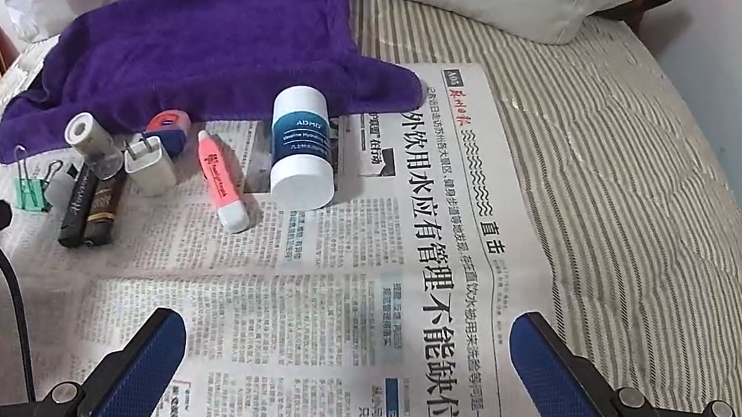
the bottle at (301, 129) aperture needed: 33 millimeters
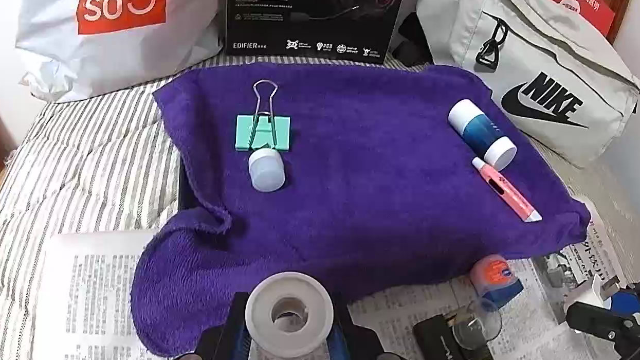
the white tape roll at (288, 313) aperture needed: 29 millimeters
